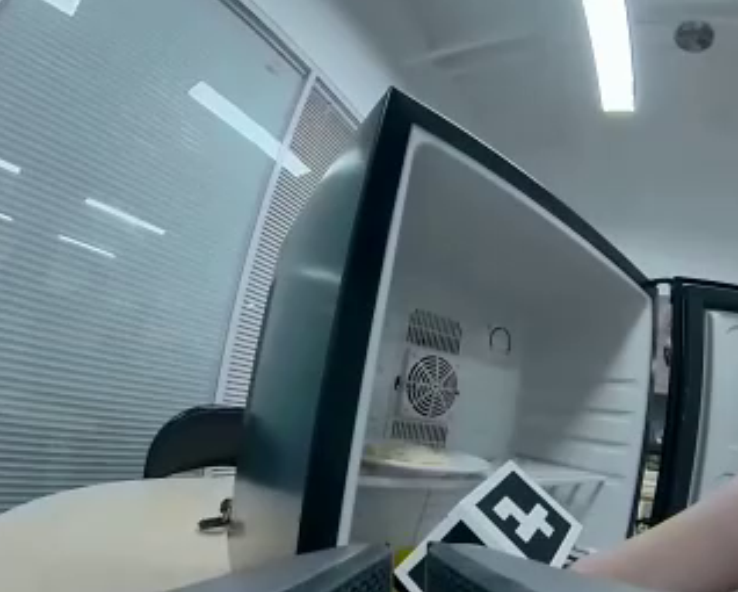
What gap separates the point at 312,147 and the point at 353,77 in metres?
0.594

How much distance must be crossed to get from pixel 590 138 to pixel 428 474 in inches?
135.00

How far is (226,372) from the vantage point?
1173 millimetres

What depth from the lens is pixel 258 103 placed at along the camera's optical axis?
53.04 inches

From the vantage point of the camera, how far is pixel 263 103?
4.475 feet

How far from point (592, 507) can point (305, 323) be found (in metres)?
0.410

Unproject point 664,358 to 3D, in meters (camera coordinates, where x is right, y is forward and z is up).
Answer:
(0.355, 0.333, -0.062)

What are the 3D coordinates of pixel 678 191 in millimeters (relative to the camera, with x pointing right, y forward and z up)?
(2343, 2143, 929)

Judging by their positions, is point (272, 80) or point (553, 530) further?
point (272, 80)

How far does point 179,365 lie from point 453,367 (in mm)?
958

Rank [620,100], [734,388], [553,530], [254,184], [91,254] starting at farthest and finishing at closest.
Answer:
[620,100] > [254,184] > [91,254] > [734,388] > [553,530]

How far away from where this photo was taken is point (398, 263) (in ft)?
1.346

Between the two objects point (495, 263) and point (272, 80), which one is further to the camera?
point (272, 80)

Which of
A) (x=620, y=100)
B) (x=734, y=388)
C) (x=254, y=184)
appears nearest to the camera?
(x=734, y=388)

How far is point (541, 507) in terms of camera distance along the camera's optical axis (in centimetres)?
17.0

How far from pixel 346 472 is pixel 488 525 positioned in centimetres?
8.1

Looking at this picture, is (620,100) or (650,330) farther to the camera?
(620,100)

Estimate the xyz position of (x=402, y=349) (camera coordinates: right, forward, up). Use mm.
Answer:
(42, 431, -66)

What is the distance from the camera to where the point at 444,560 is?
0.080 metres

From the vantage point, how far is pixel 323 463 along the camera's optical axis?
16.6cm

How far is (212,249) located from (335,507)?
1.176 m

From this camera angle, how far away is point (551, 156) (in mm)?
2854

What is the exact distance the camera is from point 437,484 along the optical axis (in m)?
0.237
